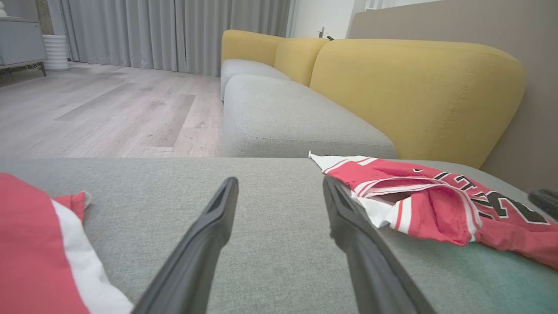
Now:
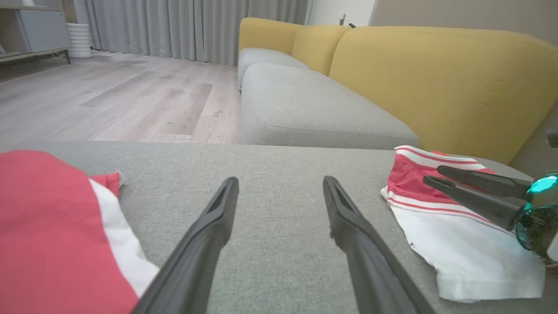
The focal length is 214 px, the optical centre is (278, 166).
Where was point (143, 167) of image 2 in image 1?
[112, 185]
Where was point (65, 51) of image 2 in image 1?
[40, 63]
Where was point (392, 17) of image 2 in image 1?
[367, 30]
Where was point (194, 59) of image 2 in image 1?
[176, 70]
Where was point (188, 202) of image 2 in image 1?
[157, 220]
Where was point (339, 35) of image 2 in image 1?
[318, 48]
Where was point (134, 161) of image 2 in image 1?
[103, 179]
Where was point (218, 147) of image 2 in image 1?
[193, 161]
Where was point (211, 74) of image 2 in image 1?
[193, 85]
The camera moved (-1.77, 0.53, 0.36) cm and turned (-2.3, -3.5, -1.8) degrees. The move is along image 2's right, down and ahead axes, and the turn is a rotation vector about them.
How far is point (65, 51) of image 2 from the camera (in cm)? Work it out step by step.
Match in image 1: (40, 63)
Lens distortion: too large to triangulate
Estimated depth: about 197.2 cm
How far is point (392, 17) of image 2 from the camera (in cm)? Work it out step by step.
Match in image 1: (367, 30)
Lens distortion: too large to triangulate
Estimated depth: about 134.7 cm
